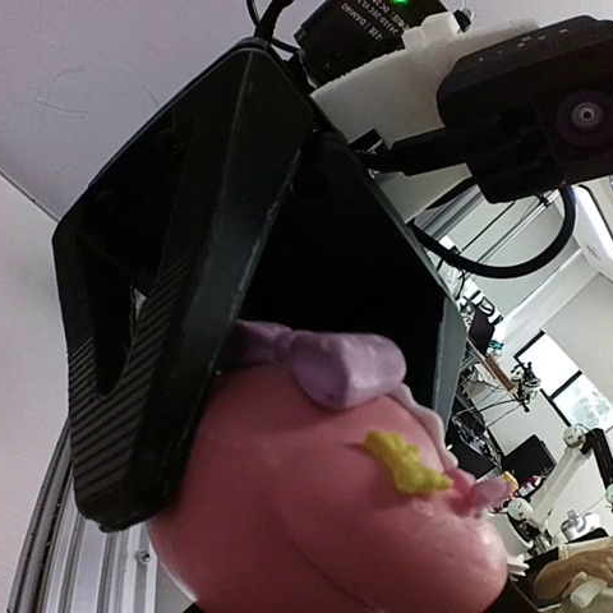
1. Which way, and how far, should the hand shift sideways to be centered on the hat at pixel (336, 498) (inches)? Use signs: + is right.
-0.1
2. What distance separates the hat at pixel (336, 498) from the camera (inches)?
1.8
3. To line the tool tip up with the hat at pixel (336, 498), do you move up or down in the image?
up
